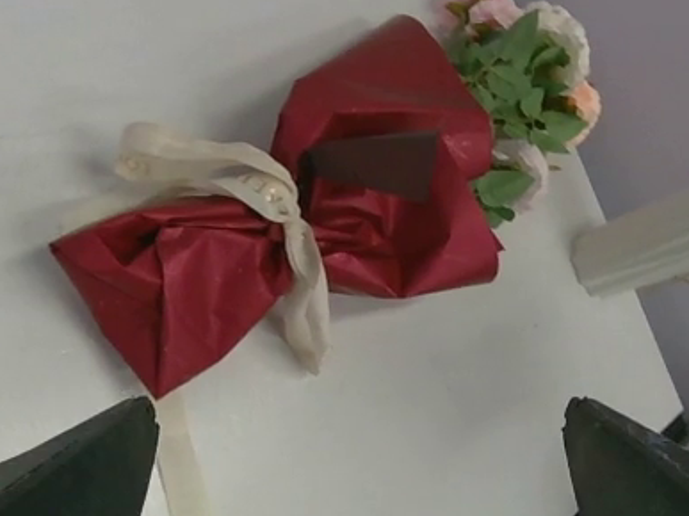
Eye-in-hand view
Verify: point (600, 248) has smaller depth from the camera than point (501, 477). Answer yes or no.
no
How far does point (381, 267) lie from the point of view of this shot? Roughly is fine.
about 50 cm
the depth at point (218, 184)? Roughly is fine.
about 44 cm
